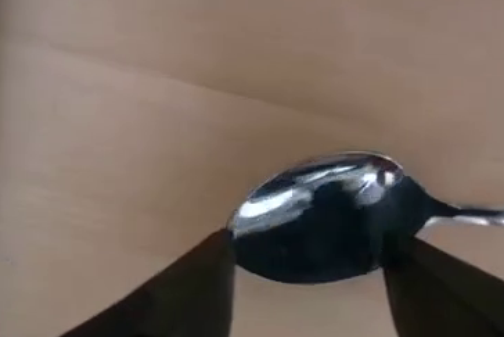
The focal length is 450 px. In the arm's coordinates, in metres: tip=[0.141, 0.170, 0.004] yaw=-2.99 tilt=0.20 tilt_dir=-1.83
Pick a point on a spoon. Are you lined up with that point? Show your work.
Spoon: at (333, 215)
Spot straight below the gripper: (311, 247)
Offset right in the image ≈ 0.004 m
Offset up in the image ≈ 0.008 m
Image right, in the arm's axes = (cos(yaw), sin(yaw)) = (cos(-2.99), sin(-2.99)) = (-0.989, -0.151)
Image up, in the arm's axes = (-sin(yaw), cos(yaw)) = (0.151, -0.989)
Move = offset right × image right + offset up × image up = 0.004 × (-0.989, -0.151) + 0.008 × (0.151, -0.989) = (-0.003, -0.009) m
New position = tip + move = (0.141, 0.170) + (-0.003, -0.009) = (0.138, 0.161) m
Distance to move = √((-0.003)² + (-0.009)²) = 0.009 m
Lined up (within 0.02 m)? 0.009 < 0.02, so yes
